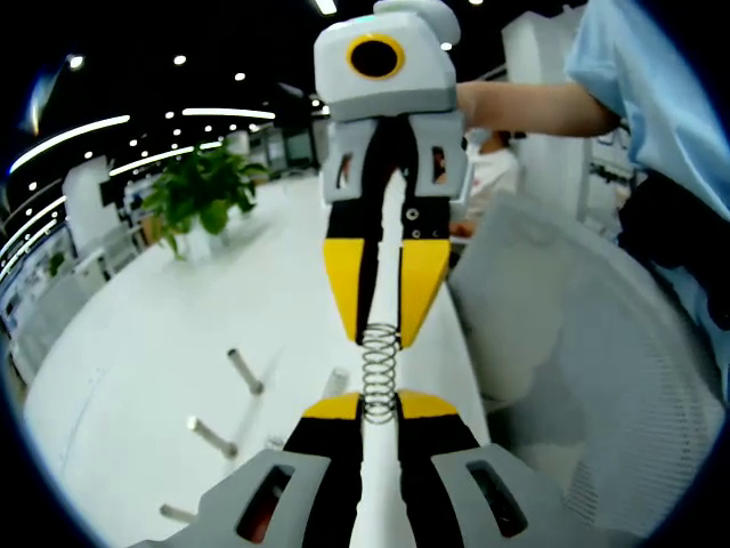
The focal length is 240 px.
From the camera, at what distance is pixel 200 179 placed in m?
0.41

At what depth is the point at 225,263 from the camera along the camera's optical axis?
489 mm

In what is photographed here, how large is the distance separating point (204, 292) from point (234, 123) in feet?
19.45

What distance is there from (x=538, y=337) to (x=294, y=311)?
0.30m

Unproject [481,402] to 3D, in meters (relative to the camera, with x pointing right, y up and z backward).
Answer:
(0.099, -0.111, -0.183)

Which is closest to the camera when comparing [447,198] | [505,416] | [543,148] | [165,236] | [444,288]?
[447,198]

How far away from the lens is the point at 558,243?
0.19 metres

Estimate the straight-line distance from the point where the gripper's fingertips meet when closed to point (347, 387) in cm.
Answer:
11.2

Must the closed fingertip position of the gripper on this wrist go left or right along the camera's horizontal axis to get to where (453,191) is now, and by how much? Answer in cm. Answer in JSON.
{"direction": "right", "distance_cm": 3.4}

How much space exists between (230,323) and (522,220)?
40.6 cm

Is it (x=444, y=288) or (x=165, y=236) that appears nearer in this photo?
(x=444, y=288)

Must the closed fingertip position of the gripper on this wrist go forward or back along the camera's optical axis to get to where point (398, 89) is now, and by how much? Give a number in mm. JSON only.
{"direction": "back", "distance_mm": 18}

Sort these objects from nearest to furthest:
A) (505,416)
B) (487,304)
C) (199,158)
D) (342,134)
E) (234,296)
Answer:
(342,134), (505,416), (487,304), (234,296), (199,158)

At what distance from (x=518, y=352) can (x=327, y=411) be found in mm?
196

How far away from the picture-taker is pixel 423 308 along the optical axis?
9.7cm

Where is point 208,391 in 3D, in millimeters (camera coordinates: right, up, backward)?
(-184, -125, -205)

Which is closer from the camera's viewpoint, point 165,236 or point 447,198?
point 447,198

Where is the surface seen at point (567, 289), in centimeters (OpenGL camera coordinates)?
(17.8, -0.9, -16.8)

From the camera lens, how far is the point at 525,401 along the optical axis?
0.17 metres

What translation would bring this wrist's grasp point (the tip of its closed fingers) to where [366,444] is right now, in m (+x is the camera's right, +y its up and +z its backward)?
(-0.008, -0.075, -0.047)

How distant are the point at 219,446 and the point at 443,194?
0.24 metres

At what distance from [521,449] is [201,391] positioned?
332 millimetres

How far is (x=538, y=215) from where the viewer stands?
215 mm

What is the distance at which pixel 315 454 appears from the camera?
55 mm

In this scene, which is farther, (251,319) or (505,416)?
(251,319)

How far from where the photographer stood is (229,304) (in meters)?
0.35

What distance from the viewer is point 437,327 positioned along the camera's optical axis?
0.27 m
